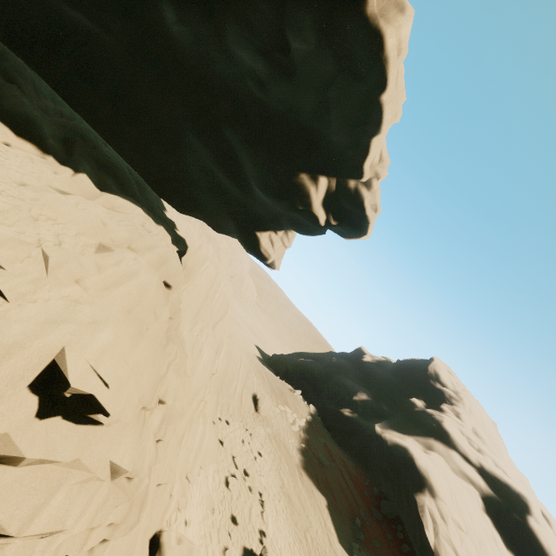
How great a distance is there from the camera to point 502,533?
73.9 feet

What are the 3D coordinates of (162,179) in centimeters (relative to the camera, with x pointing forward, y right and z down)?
(1171, -489, -415)

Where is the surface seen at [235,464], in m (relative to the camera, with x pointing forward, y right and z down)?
(16.05, -2.43, 10.76)

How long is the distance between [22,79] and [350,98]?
438 inches

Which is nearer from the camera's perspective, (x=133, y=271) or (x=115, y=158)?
(x=133, y=271)

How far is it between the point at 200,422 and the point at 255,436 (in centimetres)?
813

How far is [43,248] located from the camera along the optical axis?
5.02m

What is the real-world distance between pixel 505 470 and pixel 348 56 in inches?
1570

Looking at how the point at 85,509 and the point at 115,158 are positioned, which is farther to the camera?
the point at 115,158

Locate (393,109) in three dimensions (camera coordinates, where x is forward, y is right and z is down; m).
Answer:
(7.54, 3.15, -4.58)

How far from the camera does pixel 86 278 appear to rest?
5559 millimetres

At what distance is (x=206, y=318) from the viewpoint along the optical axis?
17844mm

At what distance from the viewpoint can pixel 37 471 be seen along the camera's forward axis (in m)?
4.37

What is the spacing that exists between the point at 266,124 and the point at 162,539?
12922 mm

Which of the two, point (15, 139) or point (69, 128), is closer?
point (15, 139)

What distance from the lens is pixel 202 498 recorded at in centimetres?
1196

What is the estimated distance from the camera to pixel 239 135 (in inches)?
352

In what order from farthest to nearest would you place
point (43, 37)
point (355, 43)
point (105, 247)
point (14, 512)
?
point (43, 37), point (105, 247), point (355, 43), point (14, 512)

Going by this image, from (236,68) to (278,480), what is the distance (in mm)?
22471

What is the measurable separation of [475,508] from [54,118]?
36.8 m

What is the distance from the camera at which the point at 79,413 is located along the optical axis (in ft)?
15.6

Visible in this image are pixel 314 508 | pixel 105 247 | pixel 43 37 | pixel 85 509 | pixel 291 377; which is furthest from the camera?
pixel 291 377

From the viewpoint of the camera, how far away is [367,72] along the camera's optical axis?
21.0ft
